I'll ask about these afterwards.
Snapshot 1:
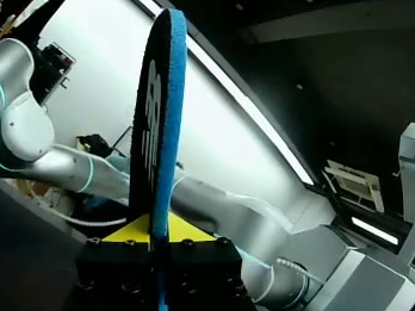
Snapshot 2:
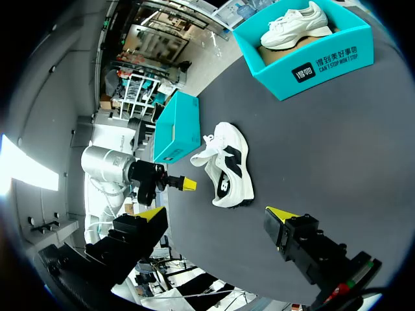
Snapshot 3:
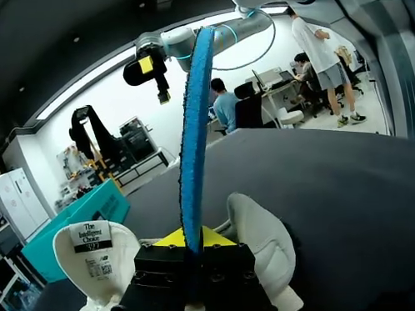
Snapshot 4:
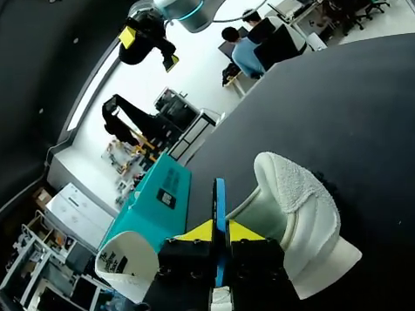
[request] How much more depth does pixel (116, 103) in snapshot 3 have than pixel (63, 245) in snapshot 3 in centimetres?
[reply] 268.4 centimeters.
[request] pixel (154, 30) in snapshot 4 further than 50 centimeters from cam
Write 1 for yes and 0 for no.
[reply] 0
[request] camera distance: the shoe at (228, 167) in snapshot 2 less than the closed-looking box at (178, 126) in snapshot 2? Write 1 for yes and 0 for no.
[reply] 1
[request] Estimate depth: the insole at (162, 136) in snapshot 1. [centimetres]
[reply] 9.1 centimeters.
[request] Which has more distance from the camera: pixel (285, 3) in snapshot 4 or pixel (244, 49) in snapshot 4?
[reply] Pixel (285, 3) in snapshot 4.
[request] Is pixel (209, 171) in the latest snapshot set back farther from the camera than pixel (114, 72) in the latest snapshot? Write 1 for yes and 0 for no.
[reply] 0
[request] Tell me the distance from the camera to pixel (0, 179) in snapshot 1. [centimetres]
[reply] 74.5 centimeters.
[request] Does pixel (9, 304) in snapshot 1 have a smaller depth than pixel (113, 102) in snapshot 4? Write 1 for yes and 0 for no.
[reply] 1
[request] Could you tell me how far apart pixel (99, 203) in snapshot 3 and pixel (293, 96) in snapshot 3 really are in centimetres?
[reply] 362.9 centimeters.
